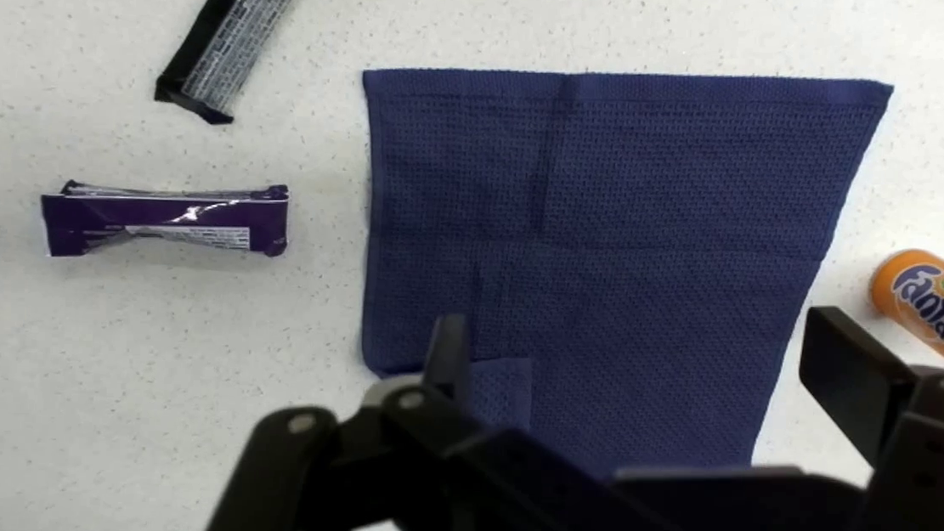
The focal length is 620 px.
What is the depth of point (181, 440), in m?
0.479
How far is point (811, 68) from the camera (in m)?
0.414
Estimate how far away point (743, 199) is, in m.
0.443
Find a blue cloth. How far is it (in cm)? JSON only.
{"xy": [606, 207], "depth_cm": 43.5}
